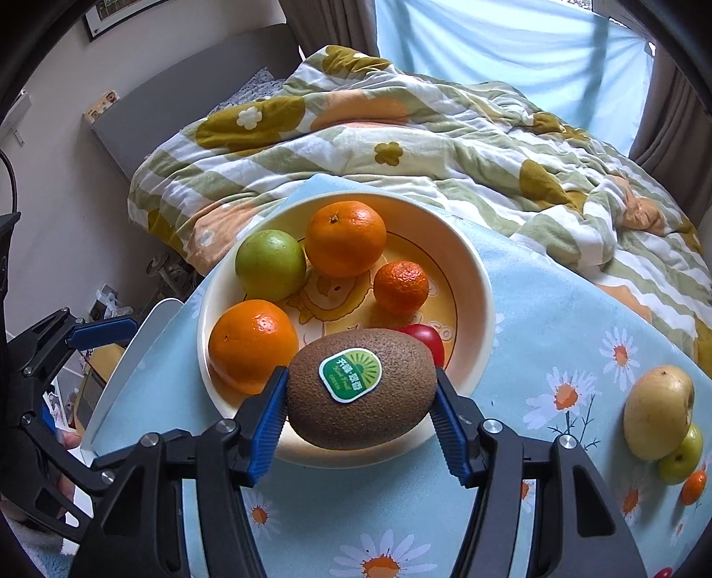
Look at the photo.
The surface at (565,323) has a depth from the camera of 167 millimetres.
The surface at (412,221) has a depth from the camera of 200 millimetres.
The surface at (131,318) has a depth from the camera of 147 millimetres.
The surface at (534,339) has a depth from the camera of 167 millimetres.
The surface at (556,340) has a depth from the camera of 163 millimetres.
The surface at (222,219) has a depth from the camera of 572 millimetres.
